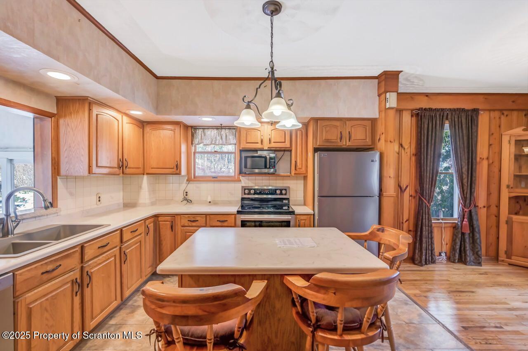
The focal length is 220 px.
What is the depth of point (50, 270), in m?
1.448
